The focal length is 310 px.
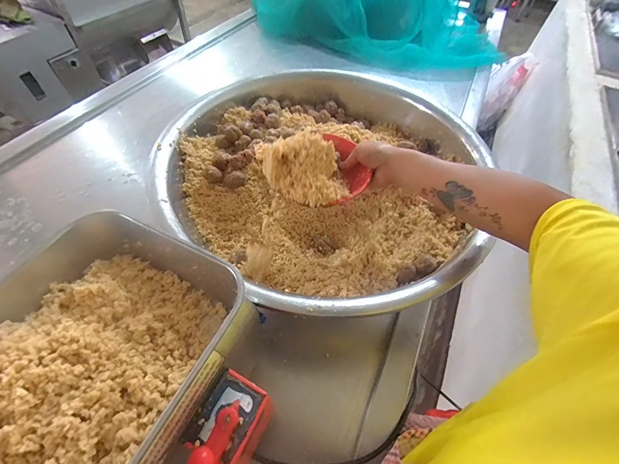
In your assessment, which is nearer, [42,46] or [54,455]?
[54,455]

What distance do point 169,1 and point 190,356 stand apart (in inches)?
99.18

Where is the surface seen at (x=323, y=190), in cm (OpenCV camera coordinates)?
(2.1, -6.2, 45.7)

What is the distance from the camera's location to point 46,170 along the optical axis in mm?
768

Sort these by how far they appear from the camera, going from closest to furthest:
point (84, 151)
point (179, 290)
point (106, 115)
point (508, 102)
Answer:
1. point (179, 290)
2. point (84, 151)
3. point (106, 115)
4. point (508, 102)

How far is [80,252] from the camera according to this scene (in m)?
0.34

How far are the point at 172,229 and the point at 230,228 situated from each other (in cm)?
16.4

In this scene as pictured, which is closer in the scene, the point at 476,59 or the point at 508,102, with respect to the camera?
the point at 476,59

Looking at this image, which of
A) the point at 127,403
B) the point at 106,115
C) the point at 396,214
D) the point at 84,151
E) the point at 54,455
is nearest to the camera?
the point at 54,455

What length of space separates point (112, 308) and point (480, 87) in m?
1.24

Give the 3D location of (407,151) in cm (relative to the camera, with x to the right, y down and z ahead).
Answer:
(14.5, -11.9, 45.3)

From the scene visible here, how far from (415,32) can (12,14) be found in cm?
188.2

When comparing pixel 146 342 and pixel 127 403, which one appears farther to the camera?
pixel 146 342

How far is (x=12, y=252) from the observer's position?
2.032 ft

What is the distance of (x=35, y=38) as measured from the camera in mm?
1495

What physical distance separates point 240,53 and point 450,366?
145.7cm

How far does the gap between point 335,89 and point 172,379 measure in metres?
0.78

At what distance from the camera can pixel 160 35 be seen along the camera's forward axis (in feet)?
6.96

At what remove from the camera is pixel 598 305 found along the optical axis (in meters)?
0.25

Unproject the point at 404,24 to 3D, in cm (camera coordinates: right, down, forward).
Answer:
(39.2, -85.8, 127.1)

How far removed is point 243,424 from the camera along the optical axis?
316 mm

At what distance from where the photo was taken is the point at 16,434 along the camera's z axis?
0.705 feet

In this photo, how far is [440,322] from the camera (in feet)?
4.53
